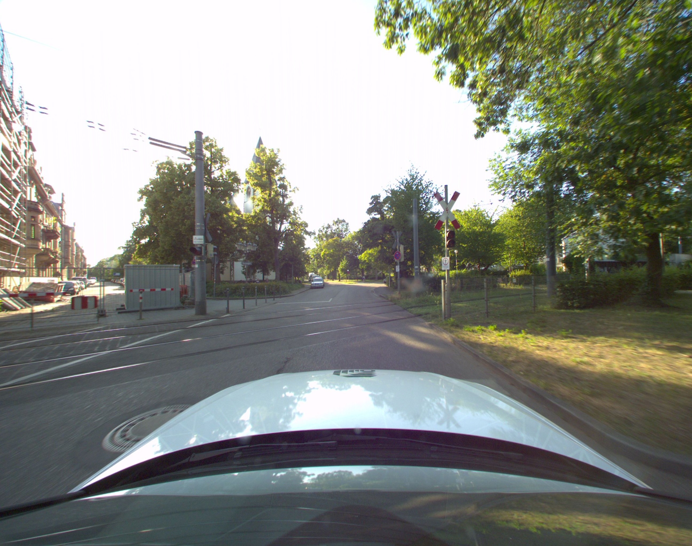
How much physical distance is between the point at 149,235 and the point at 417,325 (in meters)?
45.5

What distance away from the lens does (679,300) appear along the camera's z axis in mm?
10832

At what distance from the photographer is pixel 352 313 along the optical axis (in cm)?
1016

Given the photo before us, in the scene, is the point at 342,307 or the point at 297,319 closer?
the point at 297,319

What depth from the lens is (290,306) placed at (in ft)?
43.9

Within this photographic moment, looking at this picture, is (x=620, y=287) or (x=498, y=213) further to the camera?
(x=498, y=213)

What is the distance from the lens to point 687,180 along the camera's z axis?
443 centimetres

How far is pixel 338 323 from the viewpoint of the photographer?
8052mm

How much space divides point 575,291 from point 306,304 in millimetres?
11618

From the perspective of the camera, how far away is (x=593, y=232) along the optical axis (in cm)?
665

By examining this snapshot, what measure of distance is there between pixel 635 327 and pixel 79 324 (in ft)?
52.7

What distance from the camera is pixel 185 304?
42.9 feet

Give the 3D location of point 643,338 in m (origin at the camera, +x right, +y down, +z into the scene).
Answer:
(5.60, 1.28, 4.96)

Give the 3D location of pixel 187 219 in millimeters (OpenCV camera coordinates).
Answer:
(-16315, -5189, 25916)

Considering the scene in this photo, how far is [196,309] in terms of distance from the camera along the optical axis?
42.1 ft

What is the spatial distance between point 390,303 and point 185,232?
22.0 metres

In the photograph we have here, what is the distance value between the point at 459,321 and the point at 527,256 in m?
28.3

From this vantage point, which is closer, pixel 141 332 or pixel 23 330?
pixel 141 332

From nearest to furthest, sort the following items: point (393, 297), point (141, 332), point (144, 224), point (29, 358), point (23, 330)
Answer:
point (29, 358) → point (141, 332) → point (23, 330) → point (393, 297) → point (144, 224)

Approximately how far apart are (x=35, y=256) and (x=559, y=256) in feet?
151

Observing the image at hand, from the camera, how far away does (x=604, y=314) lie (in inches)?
315

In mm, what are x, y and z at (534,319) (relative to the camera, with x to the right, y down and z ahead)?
(5339, 1378, 7521)

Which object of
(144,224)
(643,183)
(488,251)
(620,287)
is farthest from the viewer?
(144,224)
